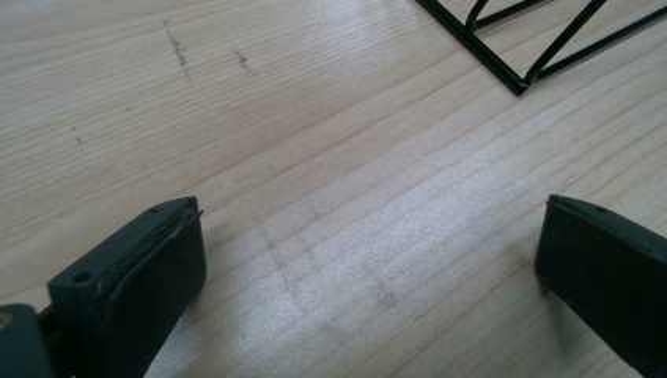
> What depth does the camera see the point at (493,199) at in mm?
105 mm
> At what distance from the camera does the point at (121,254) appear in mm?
60 mm
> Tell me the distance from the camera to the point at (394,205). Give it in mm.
104 mm
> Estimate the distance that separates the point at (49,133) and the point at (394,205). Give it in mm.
120 mm
